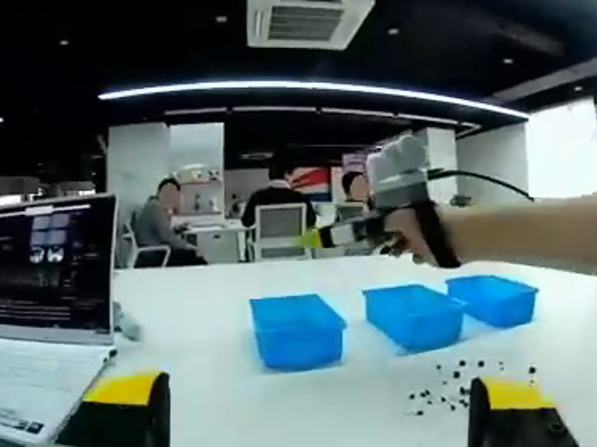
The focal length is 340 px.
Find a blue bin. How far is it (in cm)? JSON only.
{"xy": [298, 333], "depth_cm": 41.8}
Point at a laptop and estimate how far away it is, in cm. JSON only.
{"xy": [34, 349], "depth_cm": 35.9}
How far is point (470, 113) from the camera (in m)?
4.592
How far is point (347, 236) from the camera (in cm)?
38.1
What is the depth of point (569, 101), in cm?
345.9
